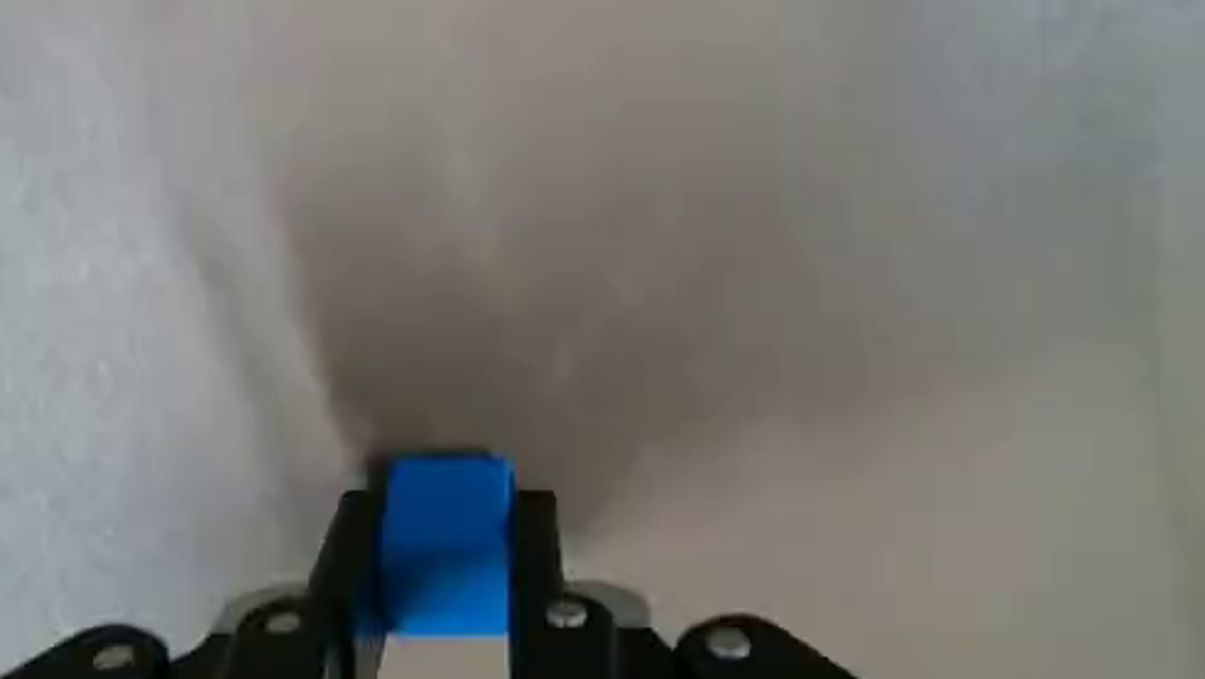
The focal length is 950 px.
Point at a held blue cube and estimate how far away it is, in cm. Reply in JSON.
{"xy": [446, 538], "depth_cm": 13.5}
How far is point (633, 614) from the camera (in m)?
0.117
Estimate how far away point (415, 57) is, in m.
0.141
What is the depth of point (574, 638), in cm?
10.3
